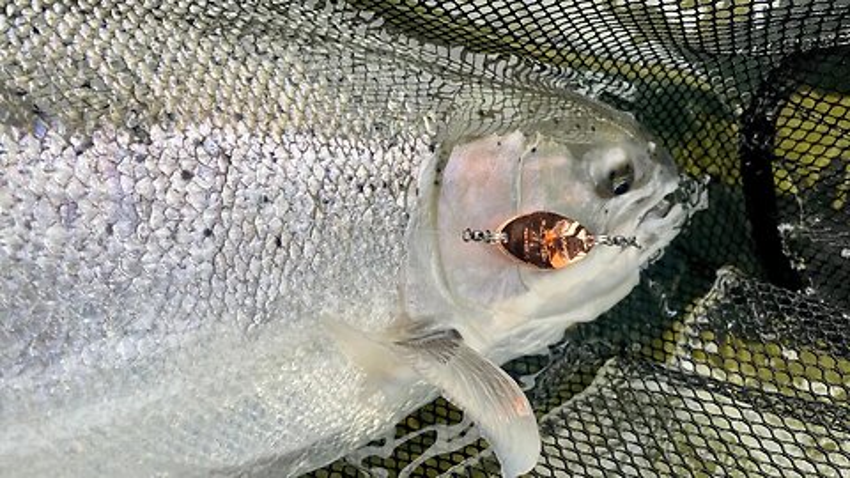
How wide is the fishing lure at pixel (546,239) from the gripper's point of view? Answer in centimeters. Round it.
3 centimeters

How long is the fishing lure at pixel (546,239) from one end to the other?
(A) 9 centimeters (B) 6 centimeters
(A)

